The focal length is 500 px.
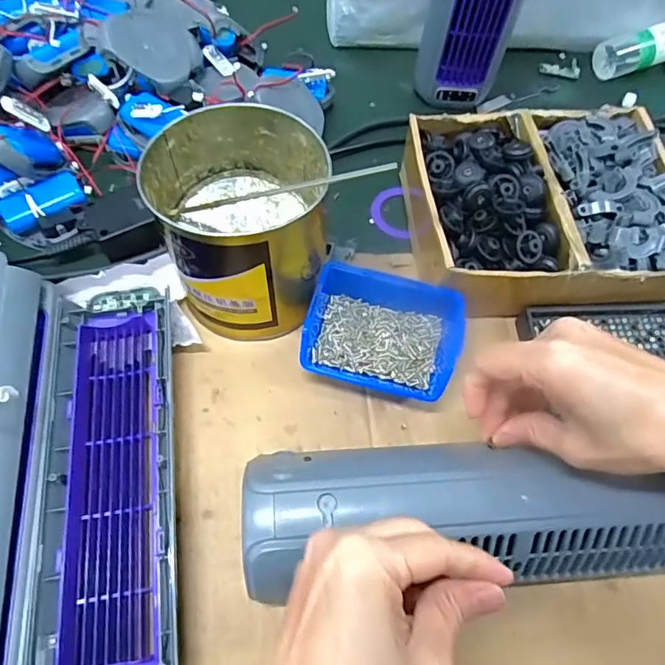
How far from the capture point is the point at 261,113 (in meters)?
0.36

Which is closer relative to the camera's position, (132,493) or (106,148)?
(132,493)

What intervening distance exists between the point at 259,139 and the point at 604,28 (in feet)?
1.53

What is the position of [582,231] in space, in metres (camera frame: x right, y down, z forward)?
(0.188, -0.076, 0.379)

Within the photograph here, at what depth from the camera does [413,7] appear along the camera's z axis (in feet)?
1.77

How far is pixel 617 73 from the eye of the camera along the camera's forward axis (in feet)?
1.85

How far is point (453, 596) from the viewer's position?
222mm

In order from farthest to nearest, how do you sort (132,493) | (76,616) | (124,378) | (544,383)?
(124,378), (132,493), (76,616), (544,383)

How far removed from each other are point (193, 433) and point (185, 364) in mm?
55

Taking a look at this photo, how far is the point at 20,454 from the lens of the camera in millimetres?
325

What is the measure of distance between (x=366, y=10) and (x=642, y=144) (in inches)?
12.66

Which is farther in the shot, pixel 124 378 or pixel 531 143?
pixel 531 143

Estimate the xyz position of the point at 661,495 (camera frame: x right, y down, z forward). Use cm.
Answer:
(18.4, 9.1, 28.2)

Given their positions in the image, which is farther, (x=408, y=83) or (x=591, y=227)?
(x=408, y=83)

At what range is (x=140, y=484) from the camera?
13.42 inches

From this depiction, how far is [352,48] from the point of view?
0.58m

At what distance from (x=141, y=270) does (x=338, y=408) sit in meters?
0.20

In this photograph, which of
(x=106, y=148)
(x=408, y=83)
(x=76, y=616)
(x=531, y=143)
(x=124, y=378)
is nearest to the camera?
(x=76, y=616)

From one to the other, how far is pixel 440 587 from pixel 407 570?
0.04 metres

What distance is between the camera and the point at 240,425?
1.207ft

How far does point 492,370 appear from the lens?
269 millimetres

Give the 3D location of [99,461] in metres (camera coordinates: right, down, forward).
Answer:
(-0.159, 0.089, 0.345)

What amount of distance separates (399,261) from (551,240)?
0.403 feet
